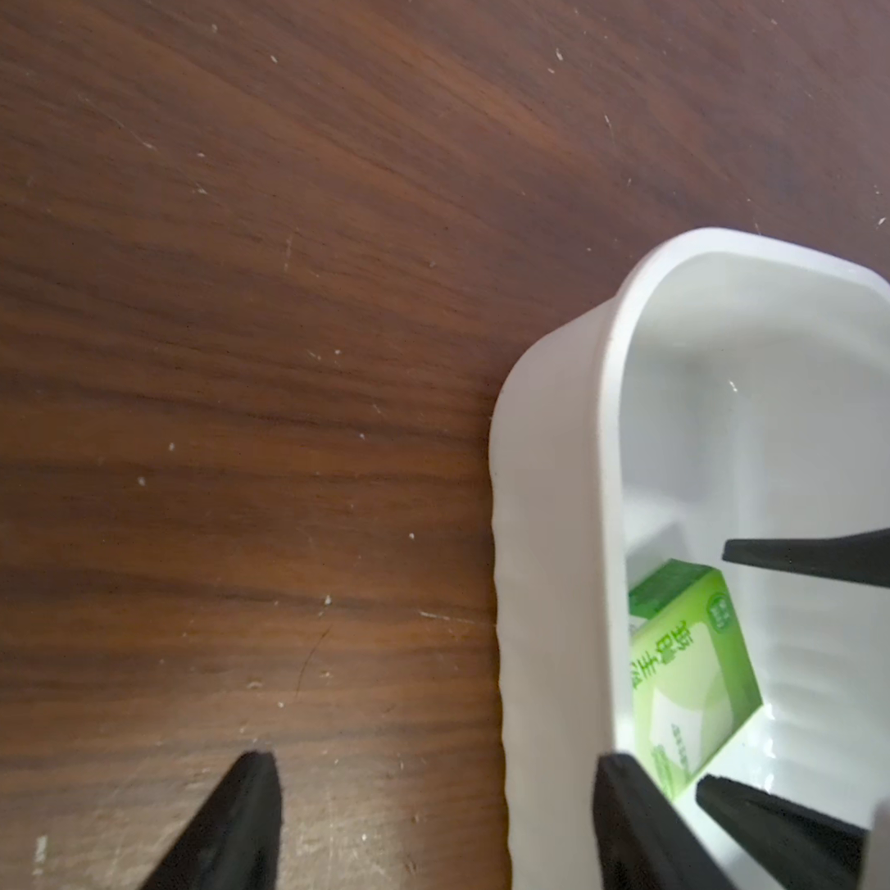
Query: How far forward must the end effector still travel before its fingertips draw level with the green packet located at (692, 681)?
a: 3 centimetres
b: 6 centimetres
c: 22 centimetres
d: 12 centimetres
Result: b: 6 centimetres
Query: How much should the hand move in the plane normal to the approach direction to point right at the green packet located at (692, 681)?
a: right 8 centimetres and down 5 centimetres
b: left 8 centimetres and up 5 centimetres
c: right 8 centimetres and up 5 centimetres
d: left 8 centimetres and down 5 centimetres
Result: a: right 8 centimetres and down 5 centimetres
